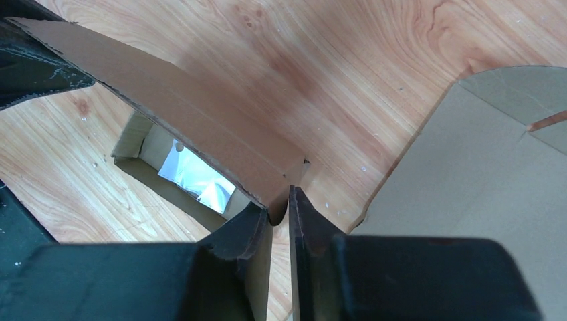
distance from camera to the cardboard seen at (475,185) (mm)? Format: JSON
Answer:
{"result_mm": 206}
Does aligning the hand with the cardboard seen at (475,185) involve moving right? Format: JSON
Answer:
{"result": true}
